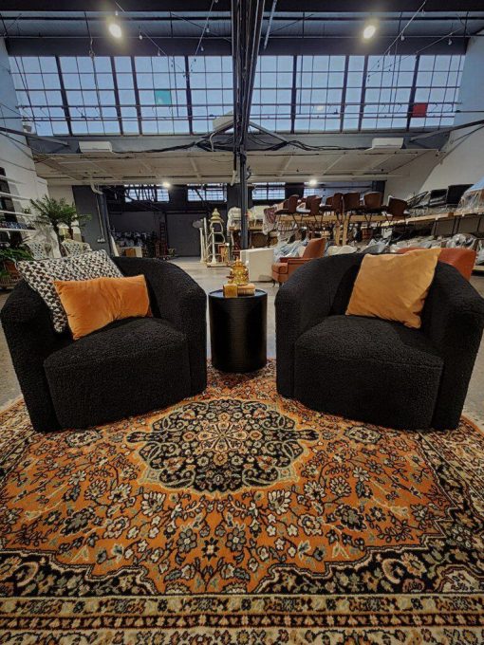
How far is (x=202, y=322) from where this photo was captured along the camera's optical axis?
5.11ft

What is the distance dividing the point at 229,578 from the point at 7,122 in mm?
10247

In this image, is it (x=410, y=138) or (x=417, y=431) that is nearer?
(x=417, y=431)

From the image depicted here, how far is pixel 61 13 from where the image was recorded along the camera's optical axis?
6.65 metres

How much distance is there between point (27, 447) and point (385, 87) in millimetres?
11415

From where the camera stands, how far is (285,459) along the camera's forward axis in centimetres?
116

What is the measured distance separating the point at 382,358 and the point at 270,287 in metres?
4.40

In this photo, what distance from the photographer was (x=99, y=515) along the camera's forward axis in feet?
3.08

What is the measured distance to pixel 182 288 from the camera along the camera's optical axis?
1554 mm

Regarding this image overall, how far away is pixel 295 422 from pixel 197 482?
57cm

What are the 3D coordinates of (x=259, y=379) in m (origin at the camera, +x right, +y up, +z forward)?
(0.12, -0.39, 1.83)

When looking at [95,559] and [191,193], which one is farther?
[191,193]

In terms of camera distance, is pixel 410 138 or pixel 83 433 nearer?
pixel 83 433

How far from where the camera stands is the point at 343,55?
7.96 m

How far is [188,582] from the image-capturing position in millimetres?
747

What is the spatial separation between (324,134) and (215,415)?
918 centimetres

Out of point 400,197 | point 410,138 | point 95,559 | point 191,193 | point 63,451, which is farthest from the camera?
point 191,193

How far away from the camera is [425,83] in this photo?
8.03 meters

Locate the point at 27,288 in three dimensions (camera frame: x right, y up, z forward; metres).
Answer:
(-1.13, 0.18, 1.41)

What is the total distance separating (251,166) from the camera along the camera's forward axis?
938cm

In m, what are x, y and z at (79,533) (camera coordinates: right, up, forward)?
(-0.54, -0.70, 0.88)

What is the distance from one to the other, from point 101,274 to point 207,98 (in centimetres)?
898

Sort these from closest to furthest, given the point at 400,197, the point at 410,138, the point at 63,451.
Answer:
the point at 63,451 → the point at 410,138 → the point at 400,197
